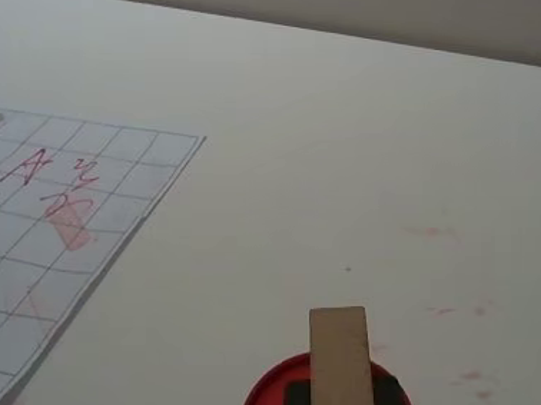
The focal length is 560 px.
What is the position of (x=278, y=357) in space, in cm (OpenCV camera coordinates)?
(0.3, 6.5, 23.3)

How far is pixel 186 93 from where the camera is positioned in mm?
394

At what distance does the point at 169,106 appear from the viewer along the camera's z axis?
38.5 centimetres

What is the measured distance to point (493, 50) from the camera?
41.1cm

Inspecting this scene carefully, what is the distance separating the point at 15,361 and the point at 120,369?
4.7 cm

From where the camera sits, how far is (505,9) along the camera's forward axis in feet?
1.278

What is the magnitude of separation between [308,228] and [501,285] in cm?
9.9

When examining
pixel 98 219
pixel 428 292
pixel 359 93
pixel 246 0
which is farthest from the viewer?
pixel 246 0

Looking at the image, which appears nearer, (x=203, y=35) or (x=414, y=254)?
(x=414, y=254)

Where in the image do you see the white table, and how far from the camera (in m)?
(514, 193), 0.295 m

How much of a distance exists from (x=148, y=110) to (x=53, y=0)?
0.210 m

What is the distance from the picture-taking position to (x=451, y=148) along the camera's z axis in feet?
1.078

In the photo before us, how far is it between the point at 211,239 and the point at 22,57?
255 millimetres

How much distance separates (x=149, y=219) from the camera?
304 mm

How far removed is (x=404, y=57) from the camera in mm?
410

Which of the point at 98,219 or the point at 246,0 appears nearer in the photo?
the point at 98,219

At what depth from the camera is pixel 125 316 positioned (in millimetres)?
258

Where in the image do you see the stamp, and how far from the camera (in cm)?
(341, 392), 15.6 cm

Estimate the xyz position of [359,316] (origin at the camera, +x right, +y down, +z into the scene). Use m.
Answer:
(0.028, 0.036, 0.172)
